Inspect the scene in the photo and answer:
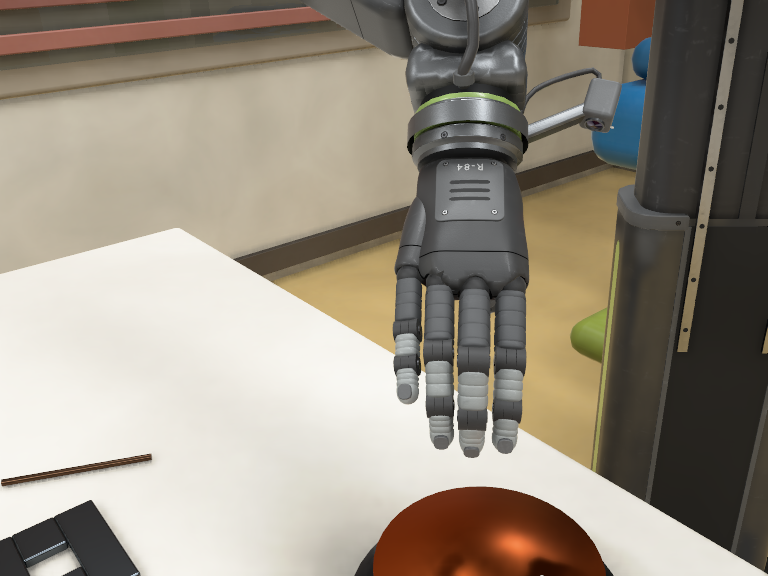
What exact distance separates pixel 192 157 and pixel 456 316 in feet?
3.395

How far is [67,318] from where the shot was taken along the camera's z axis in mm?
884

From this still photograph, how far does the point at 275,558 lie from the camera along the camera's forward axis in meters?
0.524

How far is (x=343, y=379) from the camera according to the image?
737 millimetres

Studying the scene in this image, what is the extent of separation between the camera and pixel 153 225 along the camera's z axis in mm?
2425

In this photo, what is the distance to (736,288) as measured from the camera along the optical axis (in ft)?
2.529

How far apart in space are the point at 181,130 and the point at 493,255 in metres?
2.216

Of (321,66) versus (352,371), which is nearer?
(352,371)

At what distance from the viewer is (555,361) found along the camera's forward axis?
2193 millimetres

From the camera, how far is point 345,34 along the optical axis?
2.640 metres

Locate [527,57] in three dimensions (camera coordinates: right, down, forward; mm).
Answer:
(651, -1045, 3308)

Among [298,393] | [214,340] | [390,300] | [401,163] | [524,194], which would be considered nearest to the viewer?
[298,393]

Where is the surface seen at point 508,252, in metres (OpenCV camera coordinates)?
(0.059, -0.017, 0.347)

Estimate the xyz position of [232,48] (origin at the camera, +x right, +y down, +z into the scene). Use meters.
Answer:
(-0.495, -0.783, 2.385)

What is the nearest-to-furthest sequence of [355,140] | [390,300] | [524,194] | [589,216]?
[390,300]
[355,140]
[589,216]
[524,194]

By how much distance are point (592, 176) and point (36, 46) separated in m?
2.786

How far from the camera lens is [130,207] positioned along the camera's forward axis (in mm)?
2356

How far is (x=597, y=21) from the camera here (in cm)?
288.1

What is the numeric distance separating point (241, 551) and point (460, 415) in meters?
0.289

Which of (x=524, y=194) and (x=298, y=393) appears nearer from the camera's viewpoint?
(x=298, y=393)

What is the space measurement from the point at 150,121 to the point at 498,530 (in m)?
2.138

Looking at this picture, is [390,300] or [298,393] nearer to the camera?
[298,393]

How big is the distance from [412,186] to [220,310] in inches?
90.14
